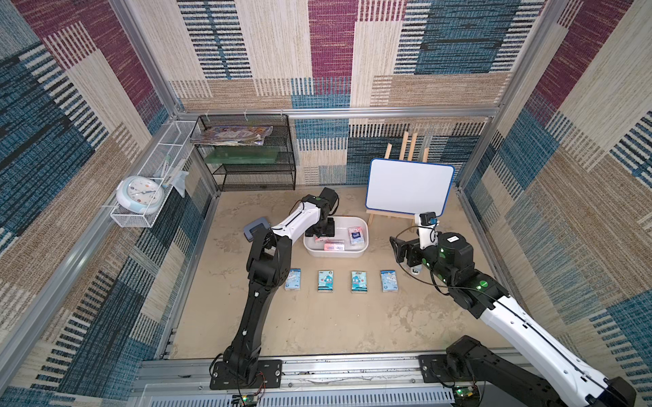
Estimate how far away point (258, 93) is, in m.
0.91
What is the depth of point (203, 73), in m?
0.85
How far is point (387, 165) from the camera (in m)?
0.93
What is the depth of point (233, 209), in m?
1.15
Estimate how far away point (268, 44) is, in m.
0.79
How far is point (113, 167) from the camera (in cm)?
68.4
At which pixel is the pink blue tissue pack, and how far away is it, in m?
(356, 236), 1.015 m
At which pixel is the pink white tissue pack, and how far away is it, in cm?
(328, 246), 92.7 cm
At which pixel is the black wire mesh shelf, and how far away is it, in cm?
(249, 152), 108.5 cm
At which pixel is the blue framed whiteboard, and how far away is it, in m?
(392, 185), 0.954 m
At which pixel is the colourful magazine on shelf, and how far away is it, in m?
(242, 135), 0.872 m
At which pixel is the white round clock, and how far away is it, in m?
(142, 194), 0.686 m
